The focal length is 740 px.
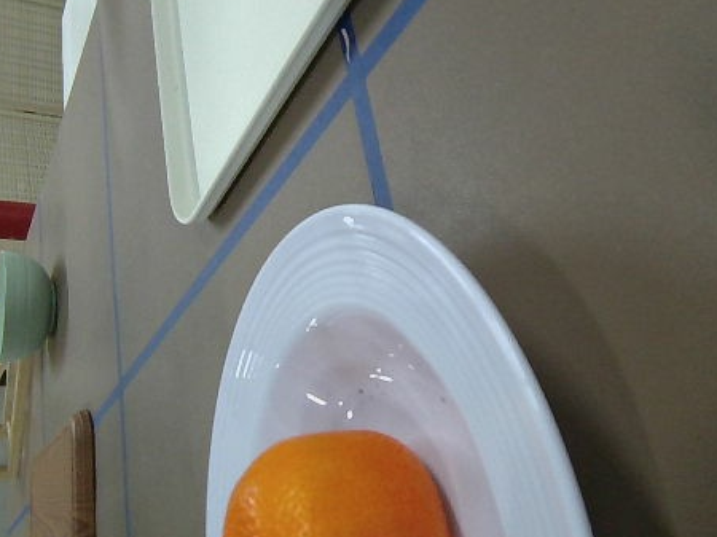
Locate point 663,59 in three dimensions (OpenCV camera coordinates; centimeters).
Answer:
(6.8, -4.7, 16.3)

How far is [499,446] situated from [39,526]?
2.620 ft

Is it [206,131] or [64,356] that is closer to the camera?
[206,131]

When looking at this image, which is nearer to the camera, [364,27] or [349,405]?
[349,405]

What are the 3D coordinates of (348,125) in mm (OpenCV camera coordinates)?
(-4, -56, 289)

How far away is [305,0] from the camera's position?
1.057ft

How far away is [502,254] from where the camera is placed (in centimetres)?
20.6

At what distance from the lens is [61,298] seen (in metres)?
0.860

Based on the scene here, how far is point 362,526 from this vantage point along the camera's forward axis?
7.37 inches

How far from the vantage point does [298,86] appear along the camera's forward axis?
1.081ft

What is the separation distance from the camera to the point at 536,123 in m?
0.197

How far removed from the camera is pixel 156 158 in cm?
53.4

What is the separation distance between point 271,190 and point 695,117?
0.227 m

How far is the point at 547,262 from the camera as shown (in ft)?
0.625

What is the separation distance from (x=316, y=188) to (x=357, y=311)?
107 mm

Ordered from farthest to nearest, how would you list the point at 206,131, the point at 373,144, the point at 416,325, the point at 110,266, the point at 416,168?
the point at 110,266 → the point at 206,131 → the point at 373,144 → the point at 416,168 → the point at 416,325

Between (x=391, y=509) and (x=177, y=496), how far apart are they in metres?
0.297

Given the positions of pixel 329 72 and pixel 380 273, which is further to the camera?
pixel 329 72

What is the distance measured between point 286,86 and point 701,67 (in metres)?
0.199

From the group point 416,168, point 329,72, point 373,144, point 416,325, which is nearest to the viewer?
point 416,325

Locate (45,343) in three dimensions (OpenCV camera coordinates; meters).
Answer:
(-0.393, 0.094, 0.946)

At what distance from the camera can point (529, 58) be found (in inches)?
7.91

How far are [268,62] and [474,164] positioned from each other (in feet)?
0.555
